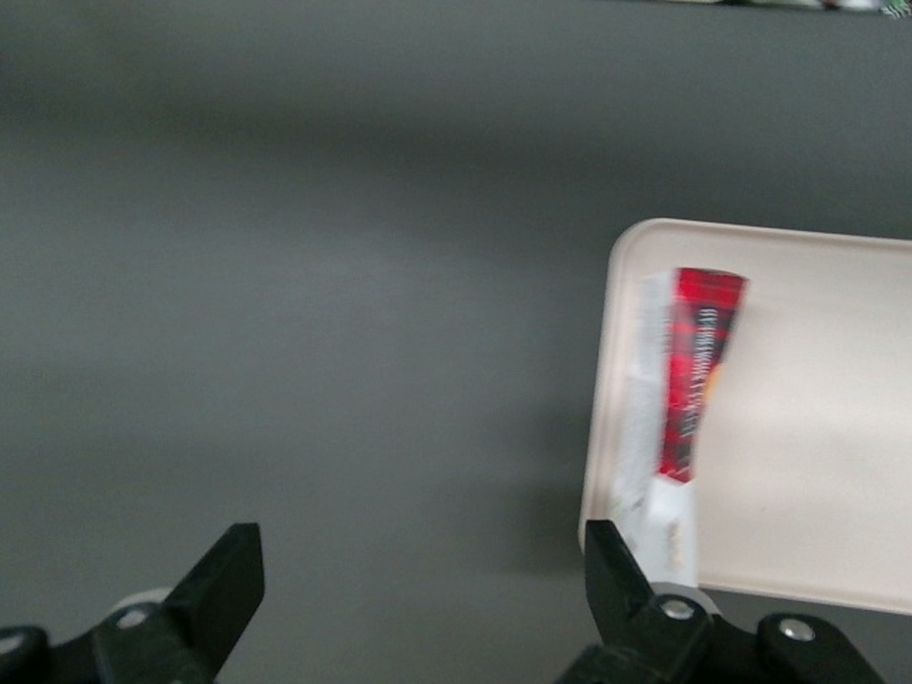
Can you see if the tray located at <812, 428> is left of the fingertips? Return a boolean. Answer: False
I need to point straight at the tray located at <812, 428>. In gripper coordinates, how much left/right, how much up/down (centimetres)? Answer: It's 27.3 cm right and 4.5 cm down.
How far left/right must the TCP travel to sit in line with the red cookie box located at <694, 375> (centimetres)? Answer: It comes to 14.4 cm right.
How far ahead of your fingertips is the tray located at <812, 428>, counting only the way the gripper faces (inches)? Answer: Still 9.2 in.
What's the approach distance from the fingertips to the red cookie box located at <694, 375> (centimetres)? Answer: About 14.7 cm along the axis.
